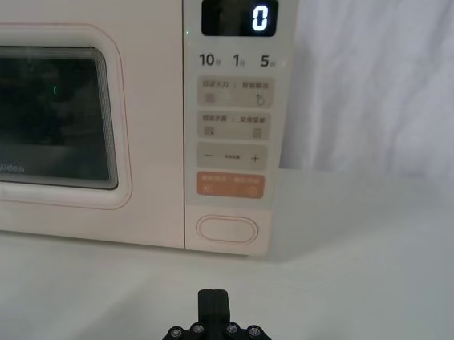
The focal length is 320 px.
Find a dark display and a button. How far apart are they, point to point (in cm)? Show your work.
Dark display: pixel (251, 18), depth ≈ 21.8 cm
Button: pixel (216, 228), depth ≈ 29.9 cm
Difference in the image plane ≈ 15.8 cm
Depth difference = 29.9 − 21.8 = 8.1 cm
Distance = √(difference in the image plane² + depth difference²) = √(15.8² + 8.1²) = 17.8 cm
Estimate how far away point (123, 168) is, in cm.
28.7
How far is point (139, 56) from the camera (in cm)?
24.0
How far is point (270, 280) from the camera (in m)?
0.300
